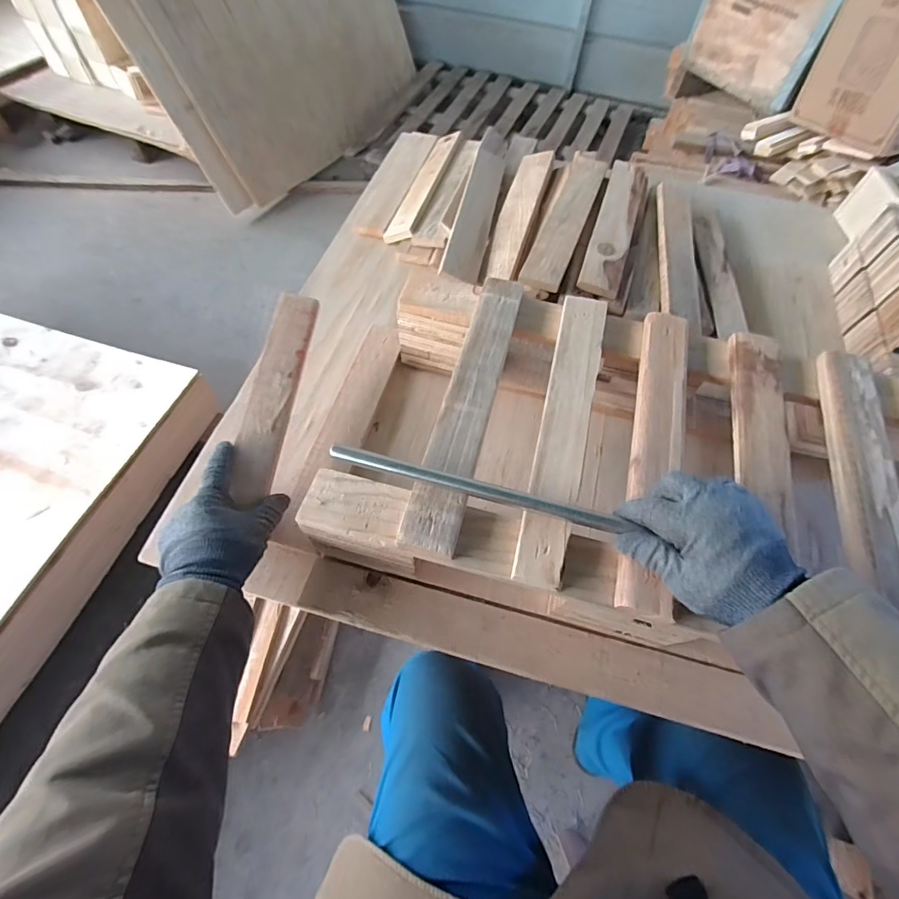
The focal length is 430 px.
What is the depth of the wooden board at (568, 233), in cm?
70.7
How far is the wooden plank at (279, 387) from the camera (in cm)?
52.9
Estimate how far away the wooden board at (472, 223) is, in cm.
72.7
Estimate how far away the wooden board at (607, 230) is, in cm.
70.2
